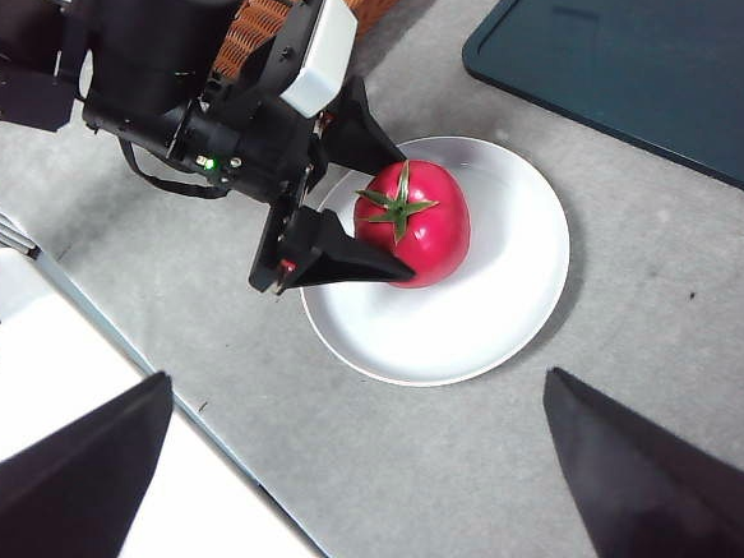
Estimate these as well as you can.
What's the approach-axis offset to the glossy red tomato from the fingertips? Answer in a sentence.
Answer: In the gripper's forward direction, the gap from the tips to the glossy red tomato measures 22 cm.
What's the approach-axis offset to the flat dark tray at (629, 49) from the fingertips? Answer in a sentence.
Answer: In the gripper's forward direction, the gap from the tips to the flat dark tray measures 34 cm.
What's the approach-axis offset to the white round plate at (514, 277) from the fingertips? Answer in a sentence.
Answer: In the gripper's forward direction, the gap from the tips to the white round plate measures 24 cm.
